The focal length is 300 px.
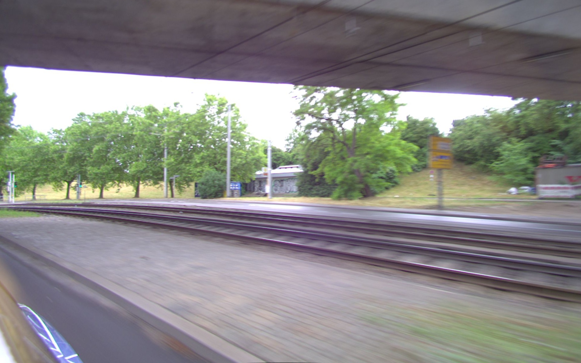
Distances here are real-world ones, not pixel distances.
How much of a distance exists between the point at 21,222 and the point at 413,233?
51.5 feet

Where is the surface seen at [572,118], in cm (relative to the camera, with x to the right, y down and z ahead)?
(3015, -635, 3183)

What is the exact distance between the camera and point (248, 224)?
38.0 feet

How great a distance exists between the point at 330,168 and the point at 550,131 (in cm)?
3051

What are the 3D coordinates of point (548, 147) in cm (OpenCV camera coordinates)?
(2923, -356, 3359)

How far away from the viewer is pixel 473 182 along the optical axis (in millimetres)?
38263

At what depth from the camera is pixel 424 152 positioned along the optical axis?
4443 centimetres

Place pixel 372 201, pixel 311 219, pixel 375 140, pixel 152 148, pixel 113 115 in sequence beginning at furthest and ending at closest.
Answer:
1. pixel 113 115
2. pixel 152 148
3. pixel 375 140
4. pixel 372 201
5. pixel 311 219

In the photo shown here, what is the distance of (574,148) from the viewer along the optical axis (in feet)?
100

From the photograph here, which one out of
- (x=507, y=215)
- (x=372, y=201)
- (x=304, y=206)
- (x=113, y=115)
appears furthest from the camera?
(x=113, y=115)

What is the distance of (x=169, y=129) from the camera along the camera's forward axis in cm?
3969

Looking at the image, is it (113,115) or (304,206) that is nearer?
(304,206)

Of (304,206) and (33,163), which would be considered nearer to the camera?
(304,206)

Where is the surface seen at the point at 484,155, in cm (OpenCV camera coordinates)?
(2578, -313, 3919)

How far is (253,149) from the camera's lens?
42.7 metres

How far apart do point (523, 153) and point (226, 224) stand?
37.6 m

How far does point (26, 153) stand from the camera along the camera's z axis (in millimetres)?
57953

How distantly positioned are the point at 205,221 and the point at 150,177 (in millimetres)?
44835

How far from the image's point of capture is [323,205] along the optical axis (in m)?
23.2

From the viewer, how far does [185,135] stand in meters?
46.8

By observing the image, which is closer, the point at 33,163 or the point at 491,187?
the point at 491,187

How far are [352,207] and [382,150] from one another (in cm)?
902

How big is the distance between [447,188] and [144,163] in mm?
42761
